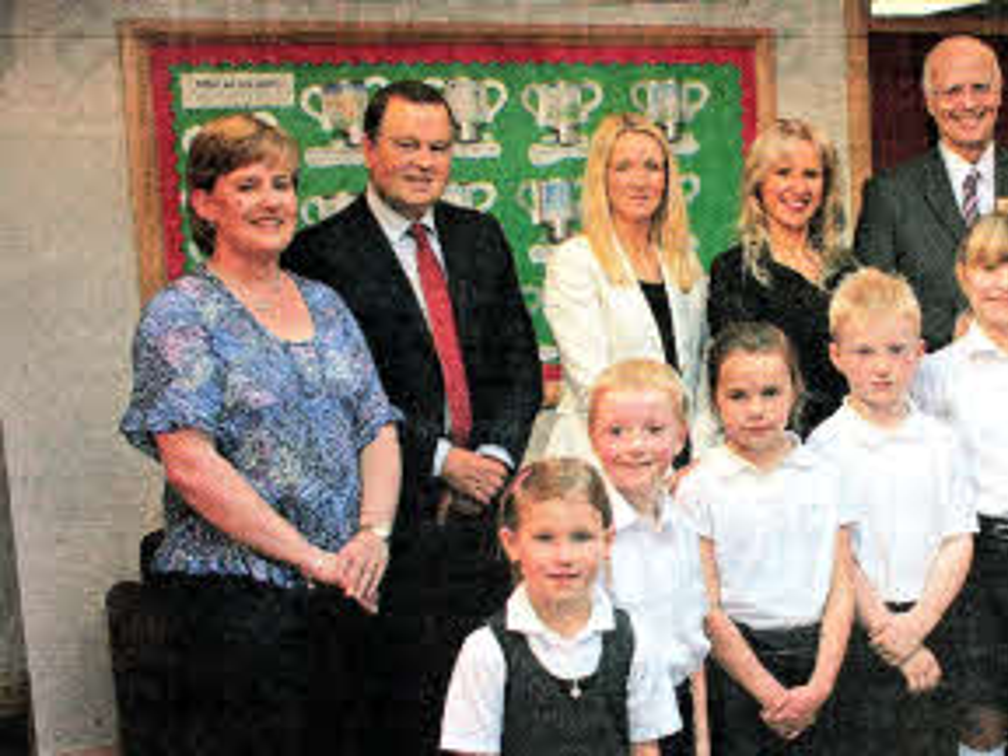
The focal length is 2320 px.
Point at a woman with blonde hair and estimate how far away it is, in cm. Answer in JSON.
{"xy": [624, 274], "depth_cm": 451.9}
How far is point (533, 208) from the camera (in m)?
4.52
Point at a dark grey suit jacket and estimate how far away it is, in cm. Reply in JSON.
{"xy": [411, 337], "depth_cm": 424.7}
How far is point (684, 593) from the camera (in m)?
4.25
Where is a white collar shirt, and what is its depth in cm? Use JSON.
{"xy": [411, 271], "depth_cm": 427.9}
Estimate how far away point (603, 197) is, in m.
4.52
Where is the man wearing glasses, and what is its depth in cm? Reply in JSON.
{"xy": [946, 183], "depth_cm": 483.4}
